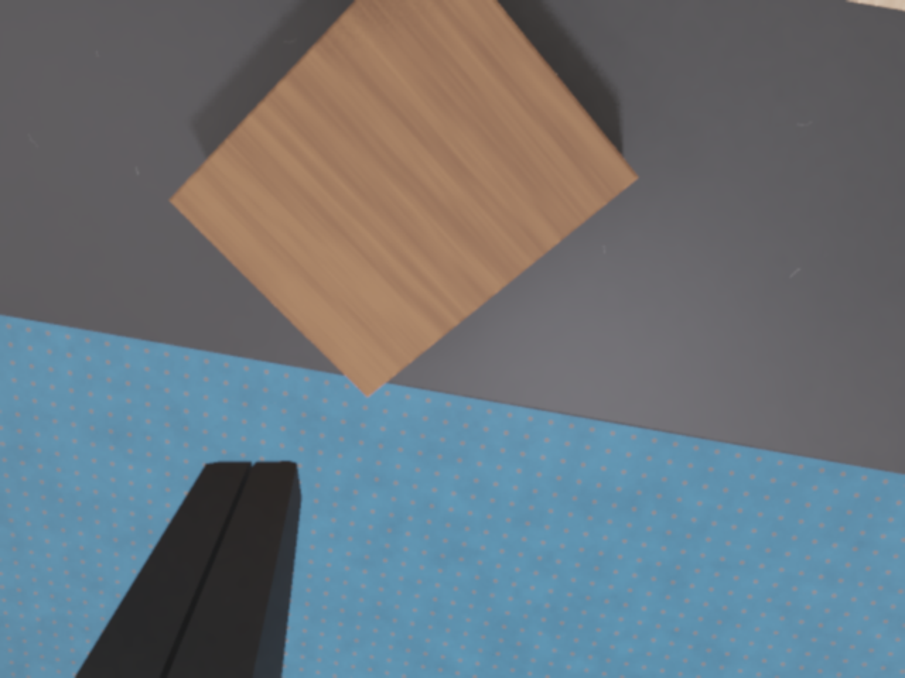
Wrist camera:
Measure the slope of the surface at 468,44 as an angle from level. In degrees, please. 0
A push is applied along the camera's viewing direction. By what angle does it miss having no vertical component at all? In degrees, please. 67
